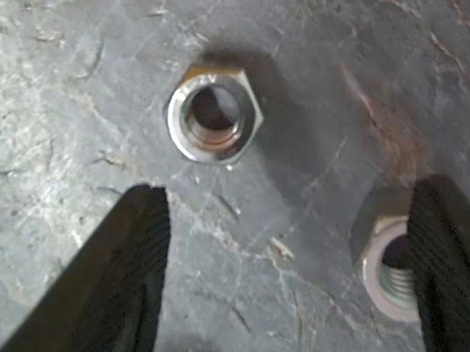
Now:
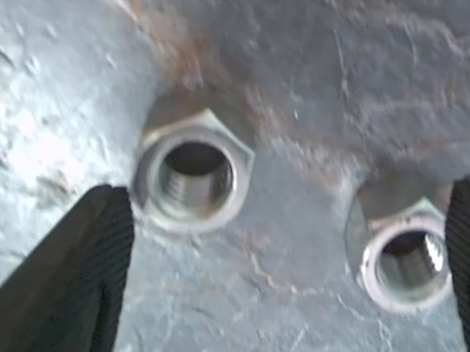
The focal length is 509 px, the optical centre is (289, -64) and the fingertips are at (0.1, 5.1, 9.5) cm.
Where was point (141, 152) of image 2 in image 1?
[363, 234]
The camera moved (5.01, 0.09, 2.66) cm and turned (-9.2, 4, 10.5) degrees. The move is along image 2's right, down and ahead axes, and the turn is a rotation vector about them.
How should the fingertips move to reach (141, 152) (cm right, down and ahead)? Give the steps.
In image 1: (363, 234)
Lens distortion: small
Corrected for the turn = (363, 234) rotated by (9.2, -4, -10.5) degrees = (365, 118)
Shift in x = 365 - 141 = 224 px
Pixels from centre = 365 - 289 = 76 px
Depth = (focal length × move right - pixels from centre × move ahead) / shift = (509 × 5.01 - 76 × 2.66) / 224 = (2550.09 - 202.16) / 224 = 2347.93 / 224 = 10.5 cm
Right of the camera ≈ -3.0 cm
Down from the camera ≈ 4.2 cm
Offset = (right, down, depth) - fingertips = (-3.0, 4.2, 10.5) - (0.1, 5.1, 9.5) = (-3.1, -0.9, 1.0) cm
If I closed now, would that point be between the fingertips? maybe
